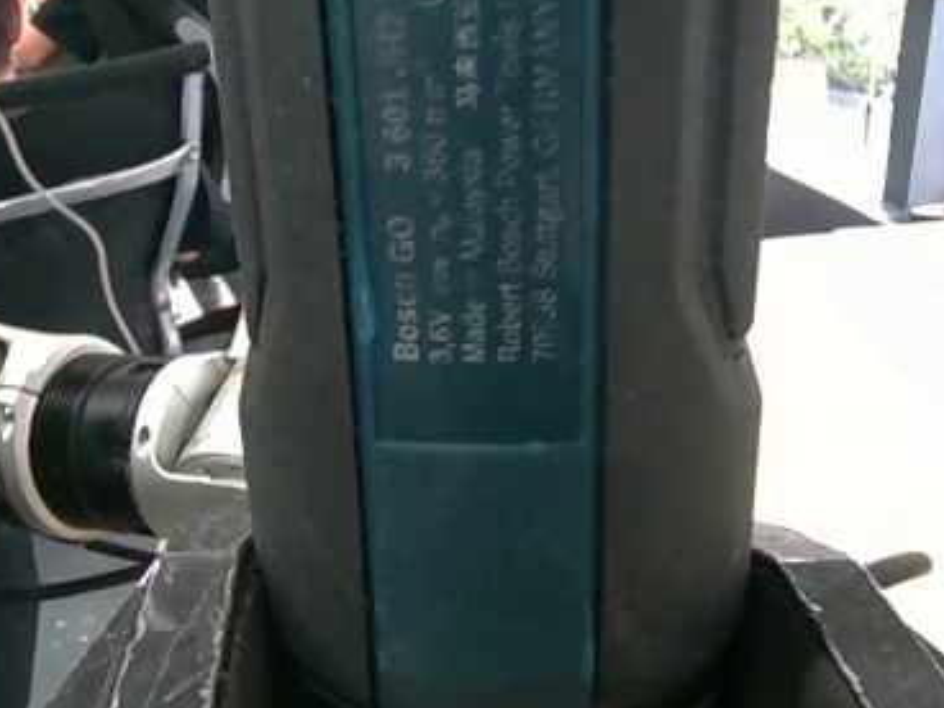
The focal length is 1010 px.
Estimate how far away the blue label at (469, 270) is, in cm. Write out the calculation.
True span ≈ 1.5 cm
Edges: (350, 270), (598, 270)
Apparent span = 598 - 350 = 248 px
Depth = focal length × true span / apparent span = 1010 × 1.5 / 248 = 6.1 cm
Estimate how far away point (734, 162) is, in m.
0.06
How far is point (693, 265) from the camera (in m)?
0.06
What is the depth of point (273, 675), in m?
0.08
